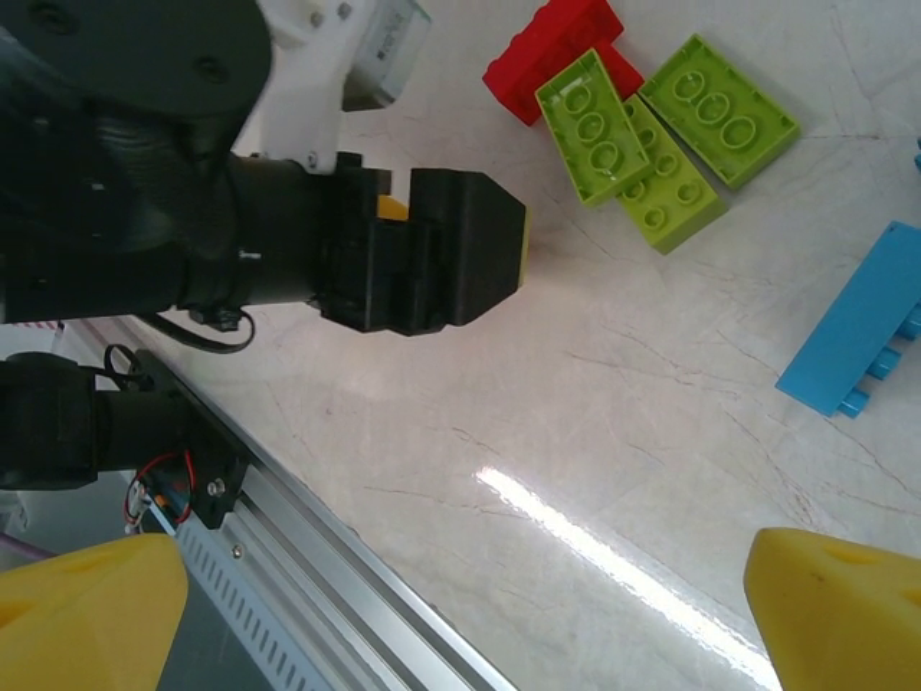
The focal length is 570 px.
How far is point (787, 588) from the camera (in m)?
0.082
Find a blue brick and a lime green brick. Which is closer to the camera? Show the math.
Blue brick: pixel (878, 308), depth ≈ 17.7 cm
Lime green brick: pixel (602, 151), depth ≈ 24.5 cm
Comparison: 17.7 < 24.5
Answer: blue brick
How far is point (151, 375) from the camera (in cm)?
49.5
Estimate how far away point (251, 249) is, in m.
0.191
